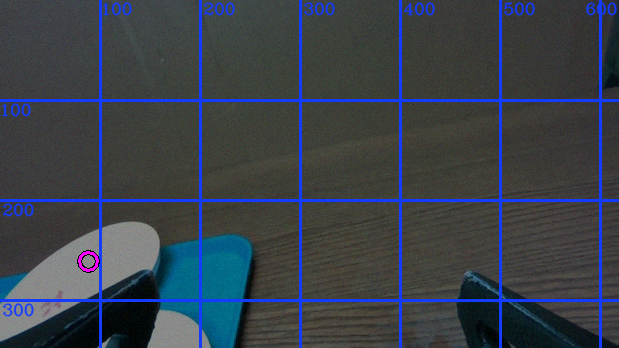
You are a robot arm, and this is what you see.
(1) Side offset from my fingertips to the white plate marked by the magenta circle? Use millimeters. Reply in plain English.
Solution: Close to 295 millimetres left.
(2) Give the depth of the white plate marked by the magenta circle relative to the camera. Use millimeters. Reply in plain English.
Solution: Approximately 418 millimetres.
